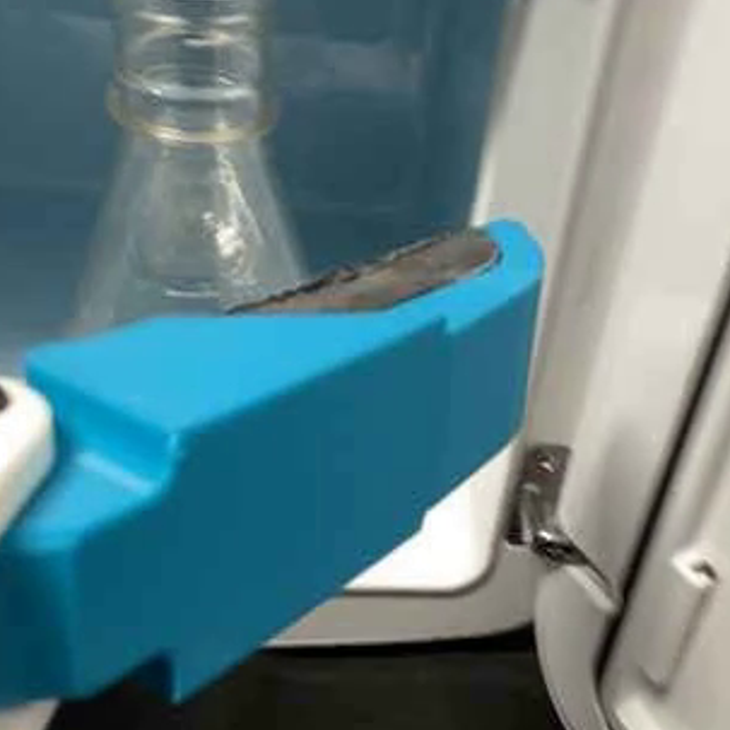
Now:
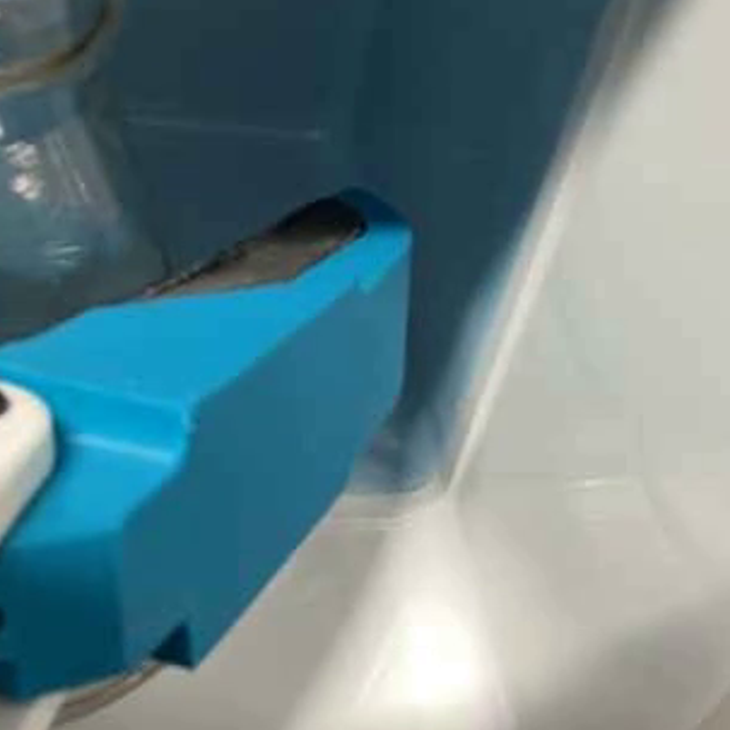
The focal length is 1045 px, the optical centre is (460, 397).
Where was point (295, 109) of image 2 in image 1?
[382, 196]
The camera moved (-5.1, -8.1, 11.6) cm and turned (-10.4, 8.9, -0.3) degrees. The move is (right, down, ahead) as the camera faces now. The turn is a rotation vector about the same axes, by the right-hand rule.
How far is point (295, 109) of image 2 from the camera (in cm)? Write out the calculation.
In image 1: (382, 196)
Lens distortion: small
Corrected for the turn = (382, 196) rotated by (10.4, -8.9, 0.3) degrees = (208, -19)
Disparity in y = -19 - 109 = -128 px
Pixels from centre = -19 - 397 = -416 px
Depth = (focal length * move down - pixels from centre * move ahead) / disparity = (1045 * (-8.1) - (-416) * 11.6) / (-128) = (-8464.5 - (-4825.6)) / (-128) = -3638.9 / (-128) = 28.4 cm
